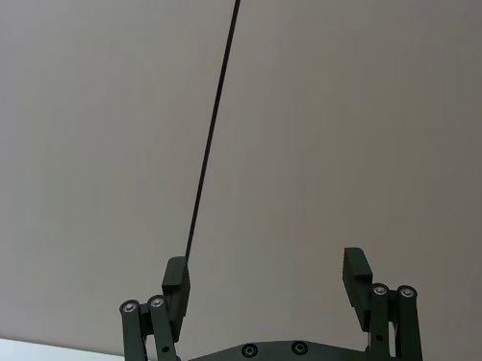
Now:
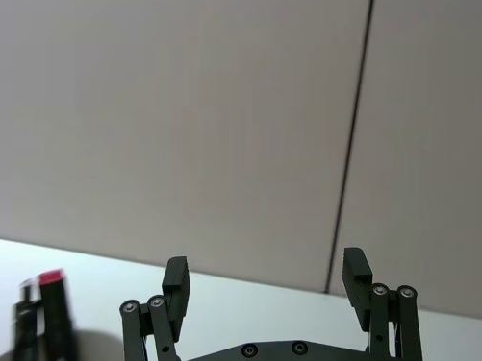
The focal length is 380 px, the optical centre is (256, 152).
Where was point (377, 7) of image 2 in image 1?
[218, 115]
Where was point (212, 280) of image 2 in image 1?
[48, 348]
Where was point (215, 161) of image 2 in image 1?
[58, 233]
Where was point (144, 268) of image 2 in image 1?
out of view
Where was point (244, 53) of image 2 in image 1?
[91, 137]
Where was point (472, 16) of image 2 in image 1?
[297, 135]
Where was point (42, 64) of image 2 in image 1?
out of view
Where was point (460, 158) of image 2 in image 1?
[286, 248]
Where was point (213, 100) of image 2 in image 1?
[57, 176]
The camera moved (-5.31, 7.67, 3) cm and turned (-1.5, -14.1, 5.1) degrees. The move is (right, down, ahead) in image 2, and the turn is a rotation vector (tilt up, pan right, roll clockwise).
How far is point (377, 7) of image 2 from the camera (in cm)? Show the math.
In image 1: (218, 115)
Lens distortion: small
With the camera's turn undone = (218, 115) rotated by (1.5, 14.1, -5.1) degrees = (308, 104)
Parallax in y = 104 − 7 = 97 px
Pixels from centre = 104 − 152 = -48 px
Depth = (focal length × move down − pixels from centre × move ahead) ÷ parallax = (380 × 7.67 − (-48) × 3) ÷ 97 = (2914.6 − (-144)) ÷ 97 = 3058.6 ÷ 97 = 31.5 cm
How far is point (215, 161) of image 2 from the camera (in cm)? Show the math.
In image 1: (58, 233)
Lens distortion: small
With the camera's turn undone = (58, 233) rotated by (1.5, 14.1, -5.1) degrees = (172, 228)
Parallax in y = 228 − 161 = 67 px
Pixels from centre = 228 − 152 = 76 px
Depth = (focal length × move down − pixels from centre × move ahead) ÷ parallax = (380 × 7.67 − 76 × 3) ÷ 67 = (2914.6 − 228) ÷ 67 = 2686.6 ÷ 67 = 40.1 cm
